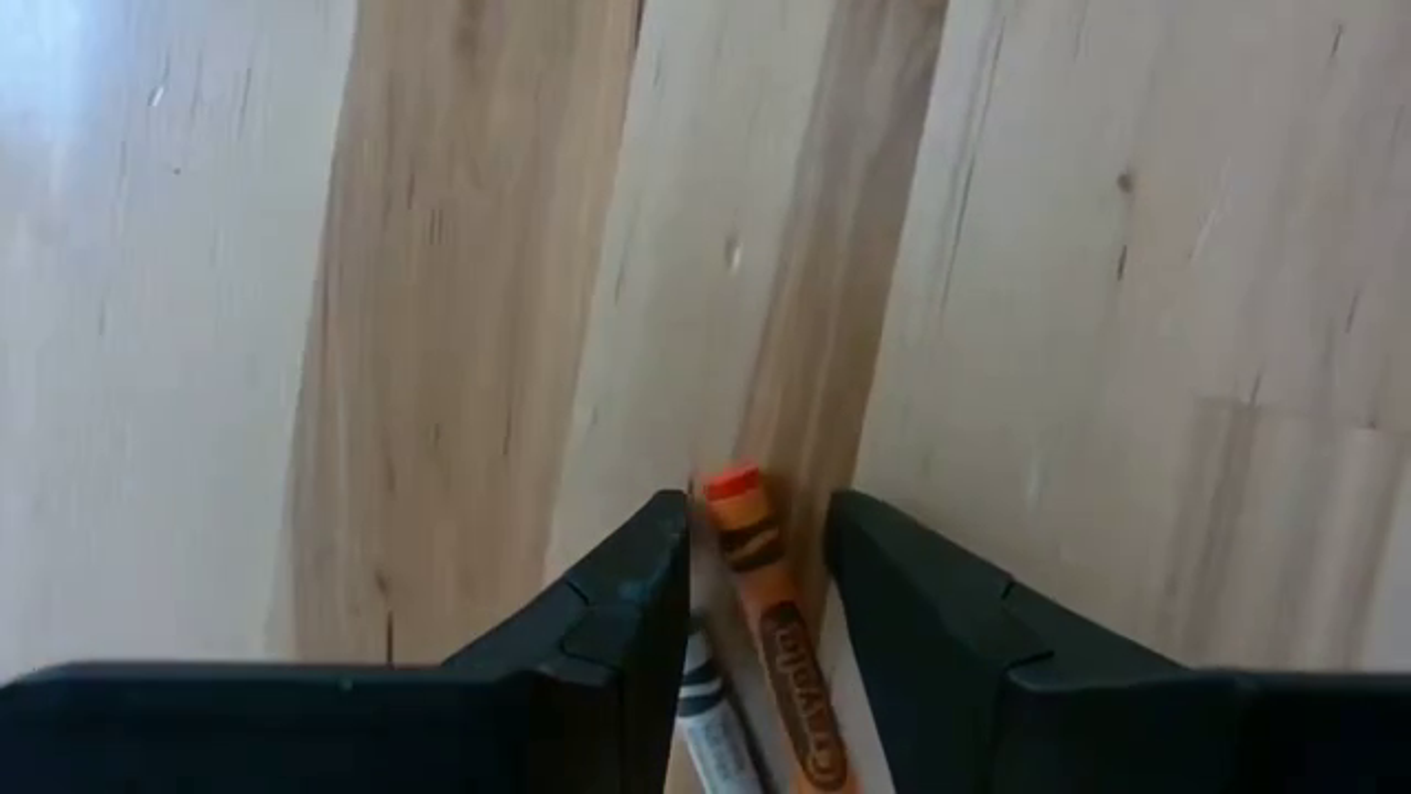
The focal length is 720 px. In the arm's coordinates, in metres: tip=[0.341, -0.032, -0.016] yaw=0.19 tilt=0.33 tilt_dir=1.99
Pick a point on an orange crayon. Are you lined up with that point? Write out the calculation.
Orange crayon: pixel (752, 541)
Going straight down, the gripper lands at: (776, 527)
Offset right in the picture: about -0.003 m
Offset up in the picture: about 0.000 m
Picture right, in the arm's axes = (cos(yaw), sin(yaw)) = (cos(0.19), sin(0.19)) = (0.982, 0.189)
Picture up, in the arm's axes = (-sin(yaw), cos(yaw)) = (-0.189, 0.982)
Move = offset right * picture right + offset up * picture up = -0.003 * (0.982, 0.189) + 0.000 * (-0.189, 0.982) = (-0.003, -0.001) m
Goal = tip + move = (0.341, -0.032) + (-0.003, -0.001) = (0.338, -0.033) m
Length of the move = sqrt((-0.003)^2 + (-0.001)^2) = 0.003 m
Lined up (within 0.02 m)? 0.003 < 0.02, so yes
